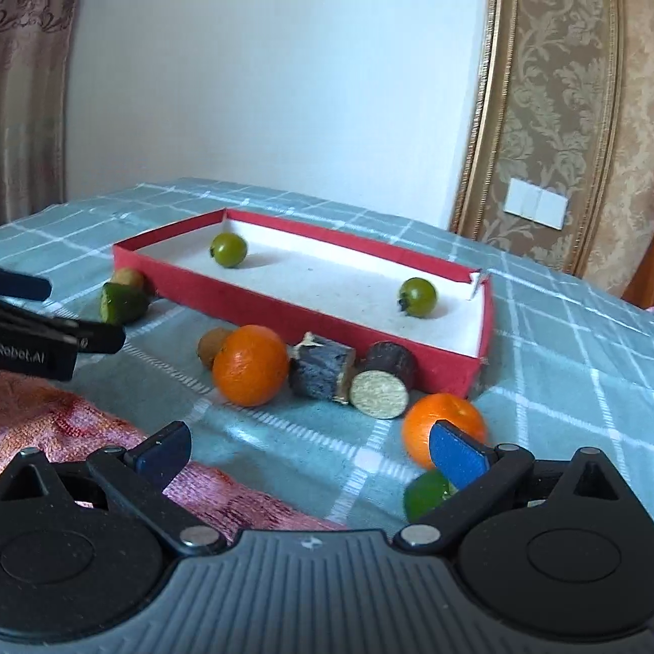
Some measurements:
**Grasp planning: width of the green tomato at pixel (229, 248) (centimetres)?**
3.5 centimeters

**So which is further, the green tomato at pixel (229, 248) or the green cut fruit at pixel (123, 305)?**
the green tomato

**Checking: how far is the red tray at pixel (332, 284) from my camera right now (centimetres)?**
35.4 centimeters

